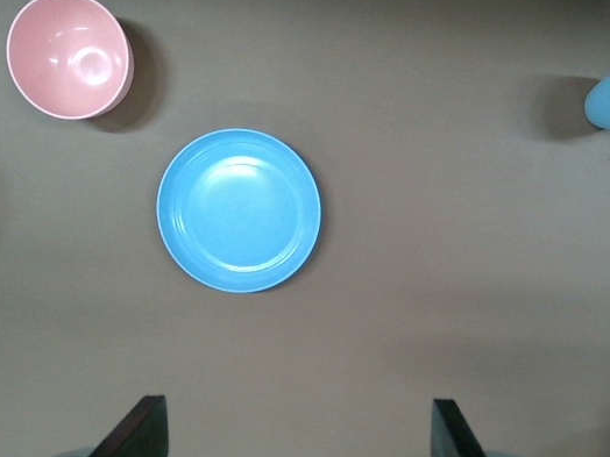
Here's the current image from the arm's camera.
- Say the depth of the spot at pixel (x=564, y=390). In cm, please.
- Approximately 56.7 centimeters.
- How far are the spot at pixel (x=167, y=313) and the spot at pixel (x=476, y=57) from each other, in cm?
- Best guess: 50.6 centimeters.
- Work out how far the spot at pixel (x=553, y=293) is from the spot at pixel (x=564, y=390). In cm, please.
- Just about 13.4 centimeters.
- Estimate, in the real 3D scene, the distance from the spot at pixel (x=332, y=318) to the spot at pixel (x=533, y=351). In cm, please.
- roughly 26.9 centimeters
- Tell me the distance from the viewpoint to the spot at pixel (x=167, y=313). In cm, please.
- It's roughly 59.9 centimeters from the lens.
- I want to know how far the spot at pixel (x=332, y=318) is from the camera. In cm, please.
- Maybe 58.2 centimeters.
